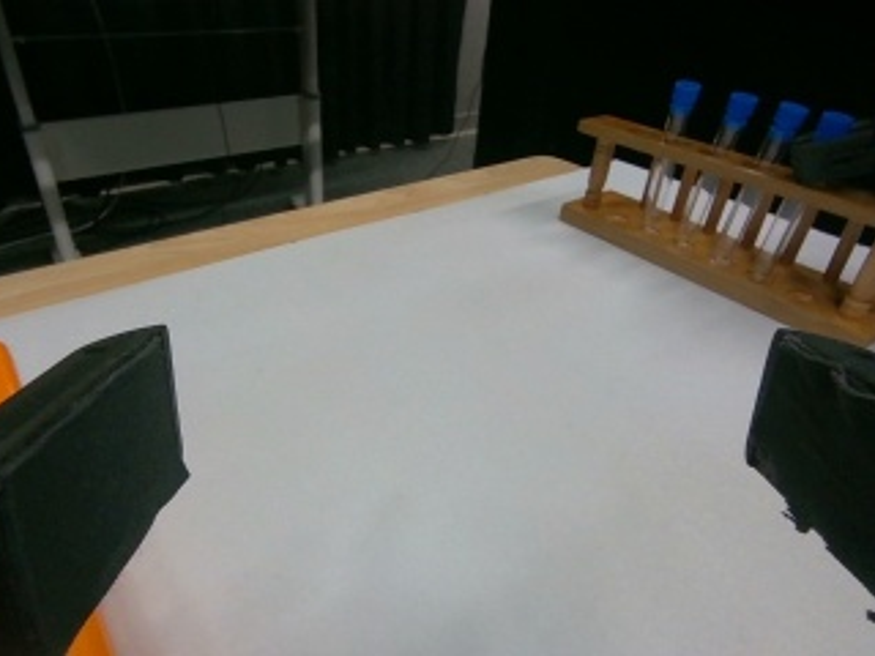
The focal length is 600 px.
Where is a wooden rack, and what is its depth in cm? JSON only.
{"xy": [818, 304], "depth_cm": 38.3}
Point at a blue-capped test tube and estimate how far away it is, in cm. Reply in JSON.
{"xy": [687, 88], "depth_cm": 39.9}
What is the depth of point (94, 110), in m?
1.700
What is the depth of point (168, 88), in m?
1.802
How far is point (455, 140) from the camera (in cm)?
277.7
